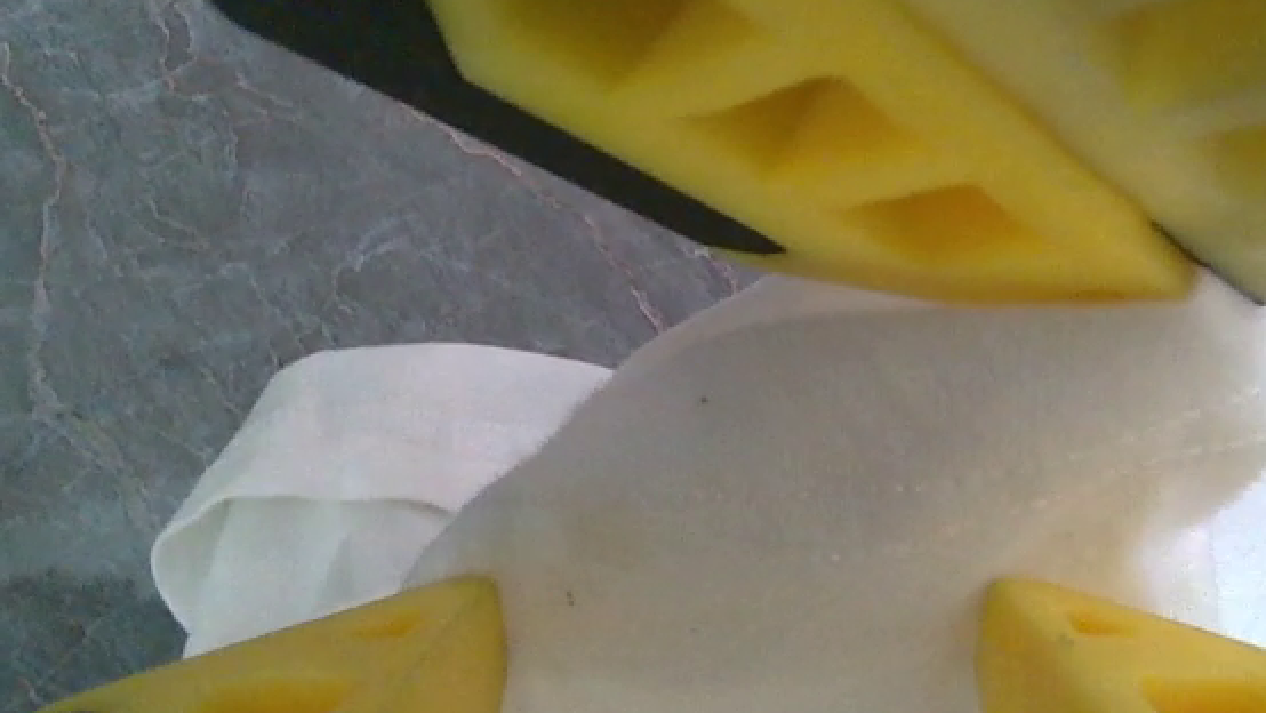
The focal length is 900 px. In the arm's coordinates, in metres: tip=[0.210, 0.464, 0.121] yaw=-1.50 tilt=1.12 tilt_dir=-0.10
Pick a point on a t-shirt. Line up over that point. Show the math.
T-shirt: pixel (869, 497)
Spot straight below the gripper: (744, 618)
Gap right in the picture ≈ 0.004 m
Gap up in the picture ≈ 0.005 m
Picture right, in the arm's axes = (cos(yaw), sin(yaw)) = (cos(-1.50), sin(-1.50)) = (0.071, -0.997)
Picture up, in the arm's axes = (-sin(yaw), cos(yaw)) = (0.997, 0.071)
Move = gap right × picture right + gap up × picture up = 0.004 × (0.071, -0.997) + 0.005 × (0.997, 0.071) = (0.005, -0.004) m
New position = tip + move = (0.210, 0.464) + (0.005, -0.004) = (0.215, 0.460) m
Length of the move = √(0.005² + (-0.004)²) = 0.006 m
Lined up before the move (within 0.02 m)? 0.006 < 0.02, so yes
